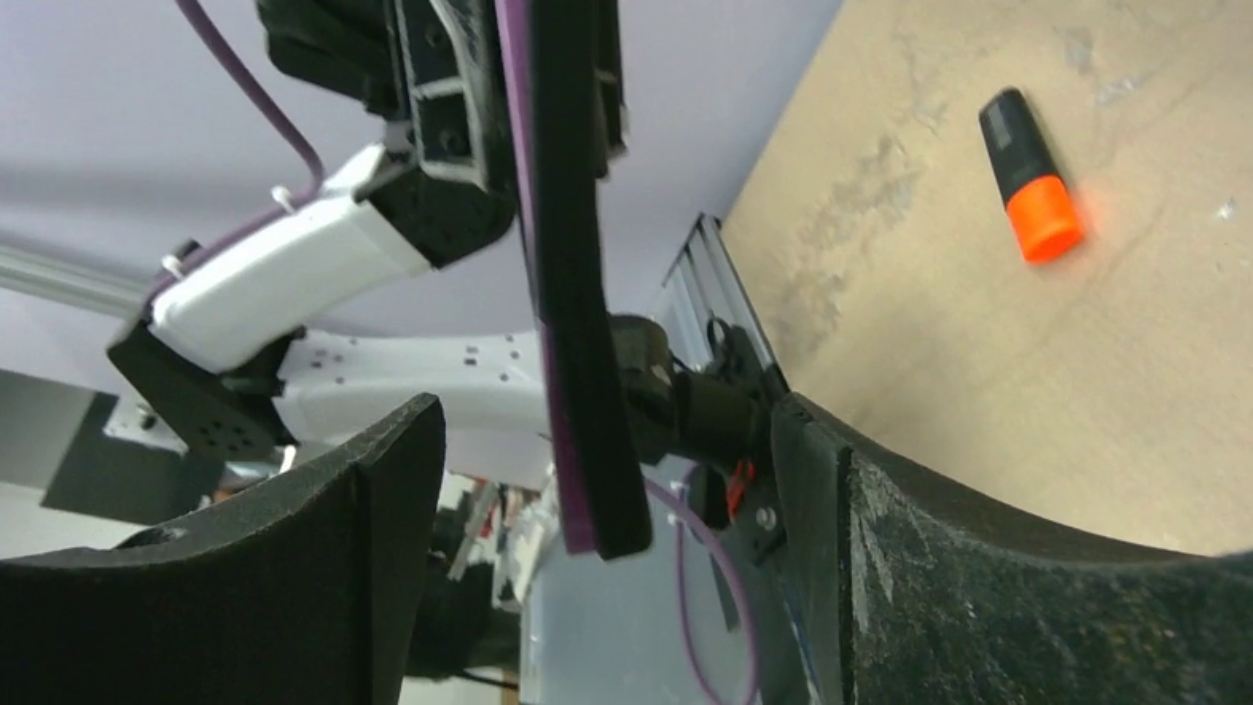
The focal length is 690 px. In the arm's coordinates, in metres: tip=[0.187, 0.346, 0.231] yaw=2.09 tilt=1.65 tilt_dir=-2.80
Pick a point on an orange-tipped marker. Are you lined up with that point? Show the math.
Orange-tipped marker: pixel (1037, 199)
Where the gripper would land if it went straight down: right of the picture
Offset right in the picture ≈ 0.032 m, after correcting for the viewing angle (in raw pixels, the point is left of the landing spot)
Offset up in the picture ≈ 0.174 m
Picture right, in the arm's axes = (cos(yaw), sin(yaw)) = (cos(2.09), sin(2.09)) = (-0.496, 0.868)
Picture up, in the arm's axes = (-sin(yaw), cos(yaw)) = (-0.868, -0.496)
Move = offset right × picture right + offset up × picture up = 0.032 × (-0.496, 0.868) + 0.174 × (-0.868, -0.496) = (-0.167, -0.059) m
Target = tip + move = (0.187, 0.346) + (-0.167, -0.059) = (0.020, 0.287) m
Length of the move = √((-0.167)² + (-0.059)²) = 0.177 m
Lined up (within 0.02 m)? 0.177 ≥ 0.02, so no
